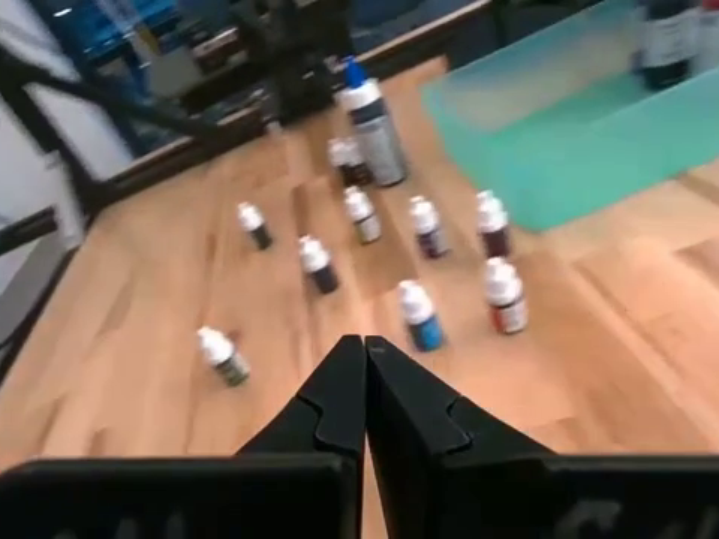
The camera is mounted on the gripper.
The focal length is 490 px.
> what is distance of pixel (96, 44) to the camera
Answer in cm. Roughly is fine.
327 cm.
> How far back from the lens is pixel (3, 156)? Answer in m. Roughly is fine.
2.03 m.
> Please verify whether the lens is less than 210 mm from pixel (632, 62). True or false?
False.
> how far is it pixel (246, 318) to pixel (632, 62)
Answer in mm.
415 mm.
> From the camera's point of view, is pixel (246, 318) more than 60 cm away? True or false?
False.
